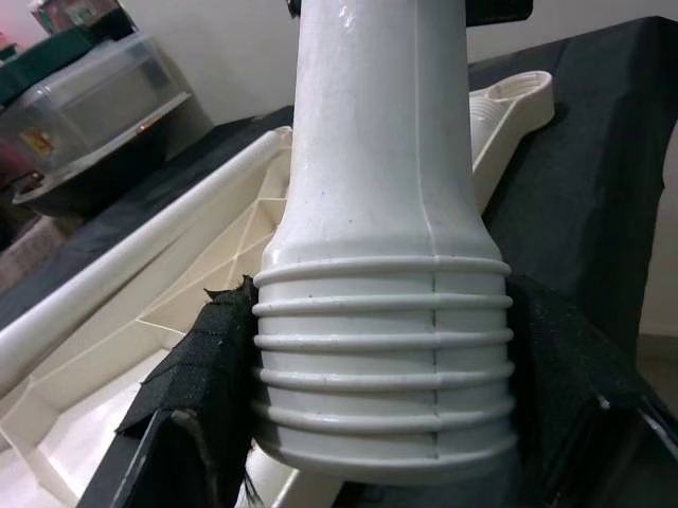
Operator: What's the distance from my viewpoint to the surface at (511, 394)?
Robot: It's about 7.5 cm away.
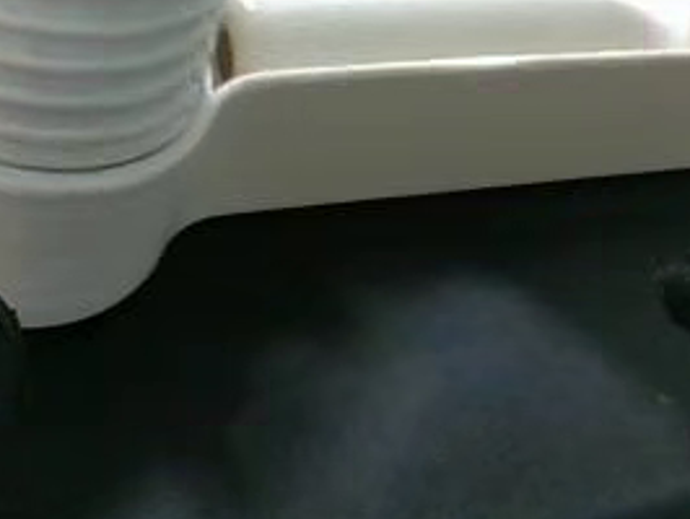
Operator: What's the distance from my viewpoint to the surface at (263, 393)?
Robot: It's about 17.5 cm away.
